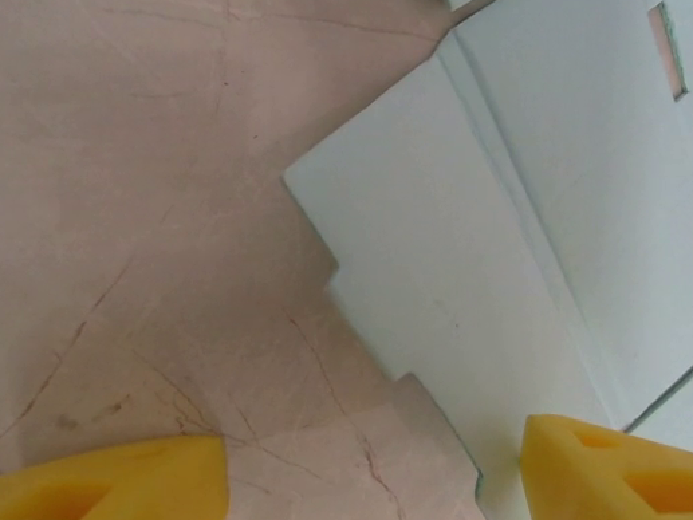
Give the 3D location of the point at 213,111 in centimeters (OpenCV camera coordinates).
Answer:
(-1.8, -2.1, 7.3)

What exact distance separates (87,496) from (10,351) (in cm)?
2.2

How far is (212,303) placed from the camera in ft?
0.26

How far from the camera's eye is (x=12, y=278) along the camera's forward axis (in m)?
0.07

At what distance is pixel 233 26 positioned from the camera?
0.07 meters

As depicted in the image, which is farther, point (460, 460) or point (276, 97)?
point (460, 460)

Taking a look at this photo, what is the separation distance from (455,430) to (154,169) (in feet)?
0.23

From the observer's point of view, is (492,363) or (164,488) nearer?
(164,488)

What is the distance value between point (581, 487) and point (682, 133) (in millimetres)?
73

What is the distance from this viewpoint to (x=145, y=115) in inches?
2.78

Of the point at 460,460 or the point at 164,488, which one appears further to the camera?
the point at 460,460

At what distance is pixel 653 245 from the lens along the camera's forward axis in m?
0.11

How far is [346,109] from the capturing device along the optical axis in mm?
79

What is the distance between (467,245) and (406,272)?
0.01 metres

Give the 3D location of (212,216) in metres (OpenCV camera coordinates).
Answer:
(-0.019, -0.006, 0.077)

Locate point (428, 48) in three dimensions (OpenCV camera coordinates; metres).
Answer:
(0.013, -0.033, 0.081)

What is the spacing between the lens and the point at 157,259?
76 millimetres

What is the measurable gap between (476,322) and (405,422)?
0.02 m

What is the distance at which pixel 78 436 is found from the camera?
79 mm

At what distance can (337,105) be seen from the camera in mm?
78

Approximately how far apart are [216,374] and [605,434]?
6.1 centimetres
